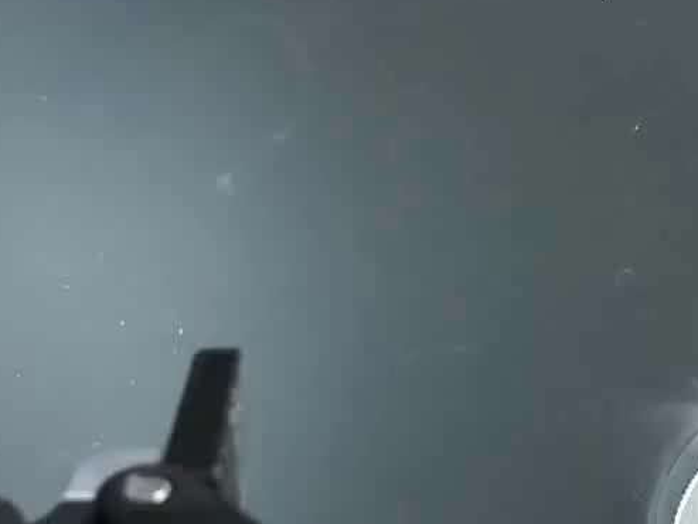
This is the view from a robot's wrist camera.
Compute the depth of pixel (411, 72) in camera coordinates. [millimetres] 477 millimetres.
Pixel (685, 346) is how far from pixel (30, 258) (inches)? 13.6 inches.
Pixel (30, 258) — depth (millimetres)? 462 millimetres.
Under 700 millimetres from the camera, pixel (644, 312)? Yep.
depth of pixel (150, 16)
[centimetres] 44.1 centimetres.
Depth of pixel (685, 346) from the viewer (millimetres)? 567 millimetres.
